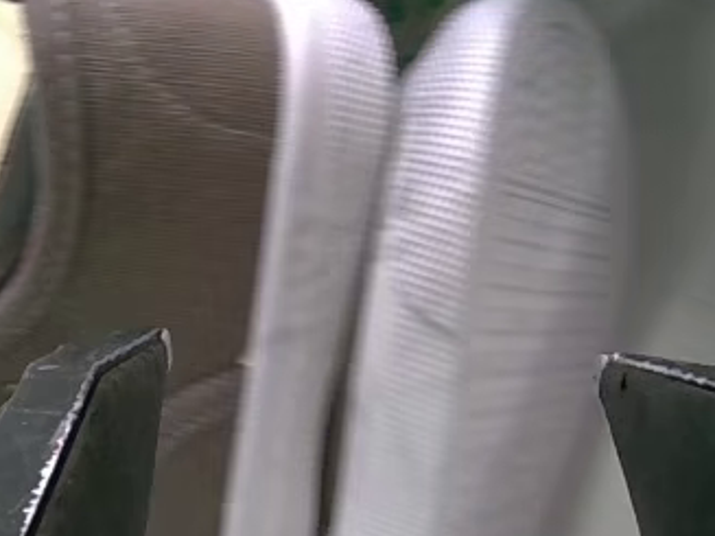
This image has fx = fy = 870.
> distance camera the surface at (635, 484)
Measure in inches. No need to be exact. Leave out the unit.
4
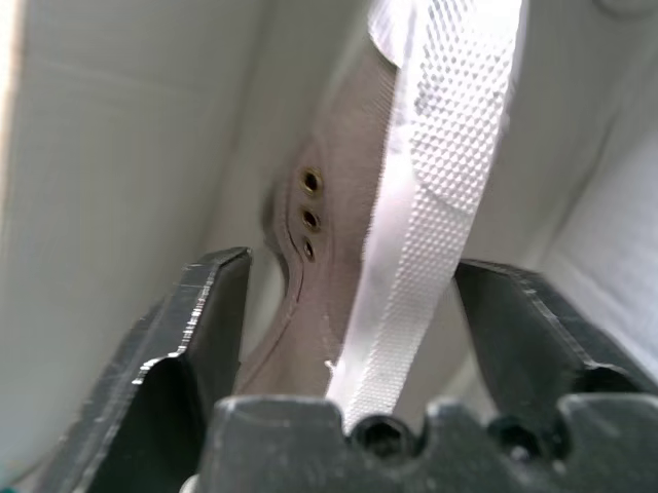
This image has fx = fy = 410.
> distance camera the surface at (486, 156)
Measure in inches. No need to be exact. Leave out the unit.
3
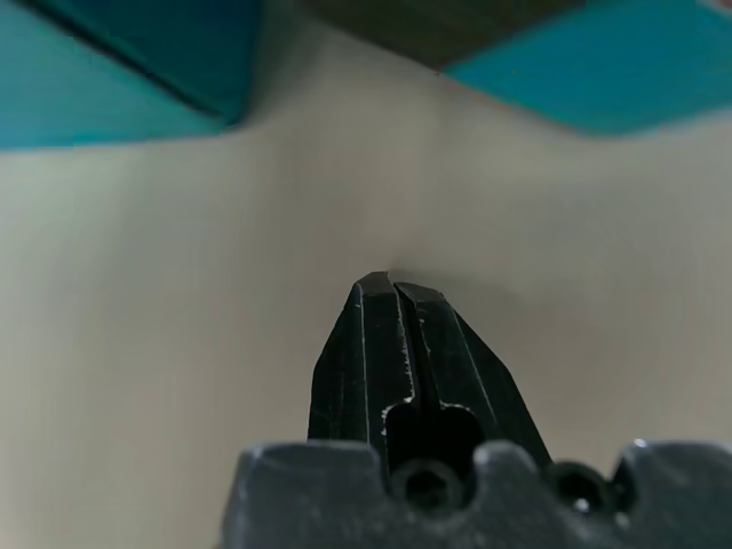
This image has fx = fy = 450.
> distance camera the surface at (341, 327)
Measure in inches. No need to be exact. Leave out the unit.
3
